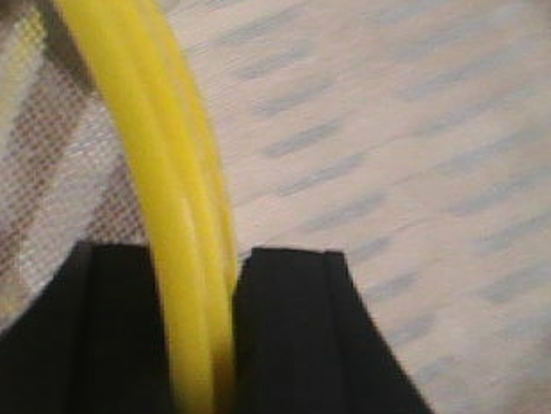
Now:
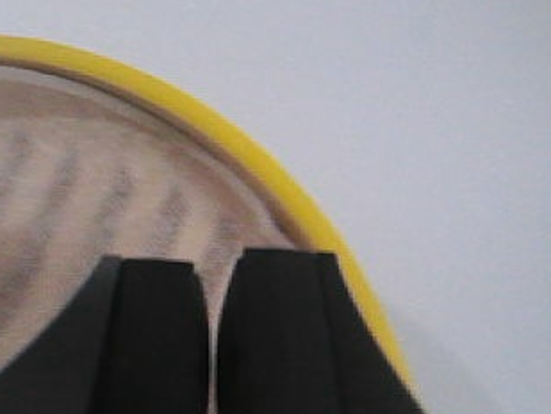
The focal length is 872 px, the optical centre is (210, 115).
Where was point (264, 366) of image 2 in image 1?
on the gripper
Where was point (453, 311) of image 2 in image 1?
out of view
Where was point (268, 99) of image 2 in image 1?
out of view
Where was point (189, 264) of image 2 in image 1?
on the gripper
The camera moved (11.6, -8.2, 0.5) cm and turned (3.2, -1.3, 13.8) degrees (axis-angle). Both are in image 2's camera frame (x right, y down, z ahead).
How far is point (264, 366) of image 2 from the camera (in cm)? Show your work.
Match in image 1: it moves with the camera, so can't triangulate
Depth ≈ 9.3 cm
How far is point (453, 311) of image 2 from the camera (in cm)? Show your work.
Match in image 1: out of view, so can't triangulate
Depth ≈ 31.6 cm
